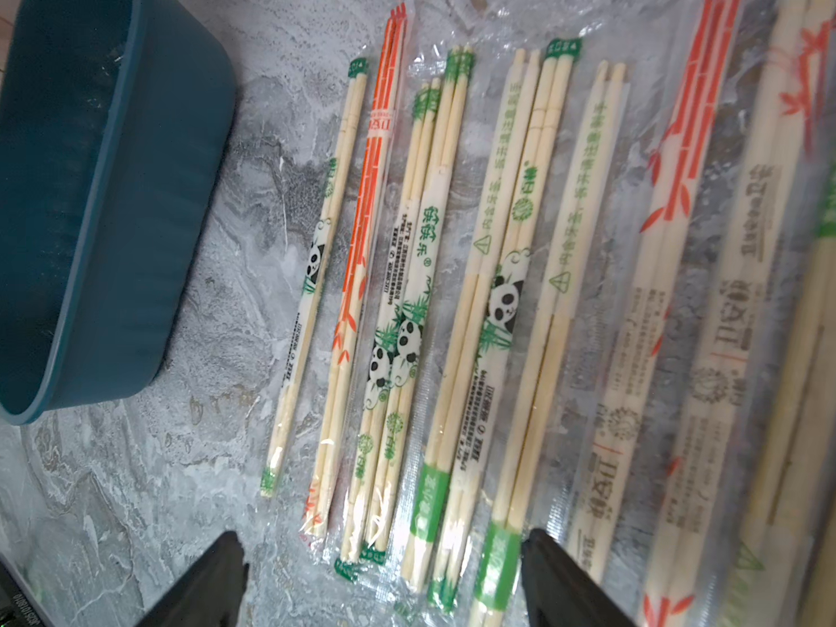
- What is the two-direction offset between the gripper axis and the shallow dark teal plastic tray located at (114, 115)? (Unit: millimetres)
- 124mm left / 94mm up
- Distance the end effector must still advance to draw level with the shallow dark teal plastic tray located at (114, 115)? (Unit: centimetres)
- approx. 13.1cm
